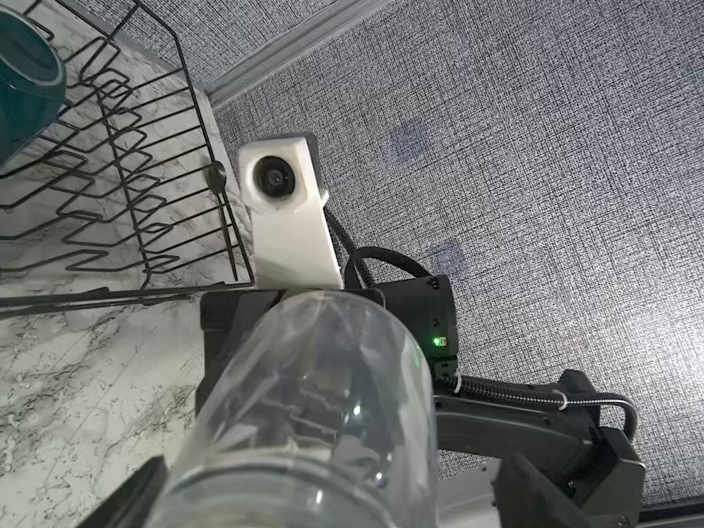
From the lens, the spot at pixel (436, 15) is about 71cm away.
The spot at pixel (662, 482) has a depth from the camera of 66cm.
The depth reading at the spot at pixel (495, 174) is 70cm.
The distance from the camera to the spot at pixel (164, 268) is 46cm.
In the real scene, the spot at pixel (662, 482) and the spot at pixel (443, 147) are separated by 65cm, point to point.
